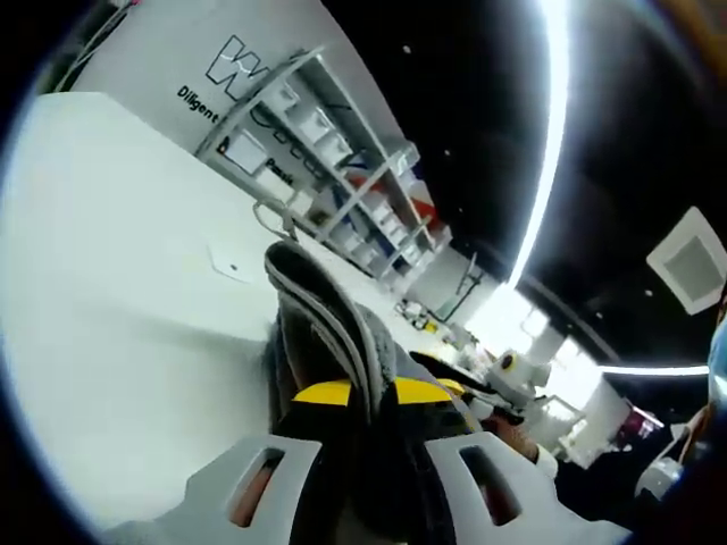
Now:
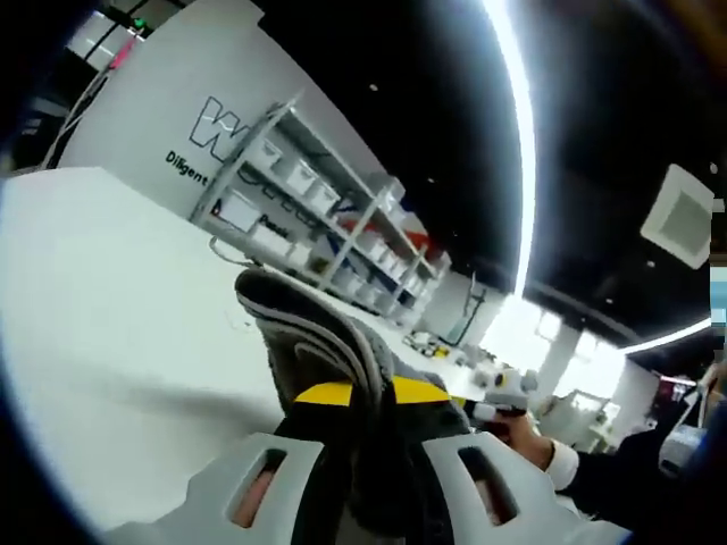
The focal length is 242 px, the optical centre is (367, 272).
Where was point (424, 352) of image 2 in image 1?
[414, 323]
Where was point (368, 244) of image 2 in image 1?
[373, 204]
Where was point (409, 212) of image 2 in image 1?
[419, 180]
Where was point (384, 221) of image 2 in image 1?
[393, 184]
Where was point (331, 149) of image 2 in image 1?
[352, 103]
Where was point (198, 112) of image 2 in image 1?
[218, 50]
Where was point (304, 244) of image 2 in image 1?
[308, 194]
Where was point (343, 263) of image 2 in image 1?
[344, 219]
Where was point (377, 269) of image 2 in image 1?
[378, 231]
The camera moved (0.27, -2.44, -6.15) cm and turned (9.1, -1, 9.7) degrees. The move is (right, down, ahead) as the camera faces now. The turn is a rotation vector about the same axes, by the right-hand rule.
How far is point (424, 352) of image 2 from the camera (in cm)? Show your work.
In image 1: (414, 323)
Lens distortion: small
With the camera's turn undone = (414, 323) rotated by (-9.1, 1, -9.7) degrees = (432, 355)
Shift in x = 432 - 424 = 8 px, too small to triangulate
Estimated depth ≈ 112.8 cm
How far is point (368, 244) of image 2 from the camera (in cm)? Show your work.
In image 1: (373, 204)
Lens distortion: small
With the camera's turn undone = (373, 204) rotated by (-9.1, 1, -9.7) degrees = (369, 243)
Shift in x = 369 - 368 = 1 px, too small to triangulate
Estimated depth ≈ 315.5 cm
